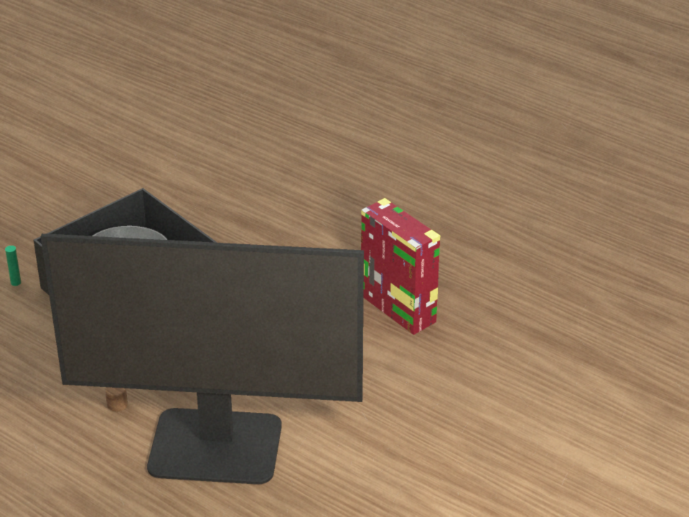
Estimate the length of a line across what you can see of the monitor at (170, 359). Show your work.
Actual span ≈ 51.5 cm
Opposite edges: (58, 354), (362, 370)
Apparent span = sqrt((362 - 58)^2 + (370 - 354)^2) = 304 px
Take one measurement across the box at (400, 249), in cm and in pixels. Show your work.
Actual span ≈ 22.8 cm
Opposite edges: (400, 209), (400, 324)
Apparent span = 324 - 209 = 115 px
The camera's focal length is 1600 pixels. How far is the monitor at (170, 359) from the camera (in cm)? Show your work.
Depth = focal length * actual span / apparent span = 1600 * 51.5 / 304 = 271.1 cm
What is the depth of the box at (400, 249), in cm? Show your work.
Depth = focal length * actual span / apparent span = 1600 * 22.8 / 115 = 317.2 cm
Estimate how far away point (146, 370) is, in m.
2.712
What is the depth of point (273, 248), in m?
2.530
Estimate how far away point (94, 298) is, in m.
2.624
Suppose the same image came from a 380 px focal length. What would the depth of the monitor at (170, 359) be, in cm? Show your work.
Depth = focal length * actual span / apparent span = 380 * 51.5 / 304 = 64.4 cm
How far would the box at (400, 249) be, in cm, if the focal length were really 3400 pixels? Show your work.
Depth = focal length * actual span / apparent span = 3400 * 22.8 / 115 = 674.1 cm
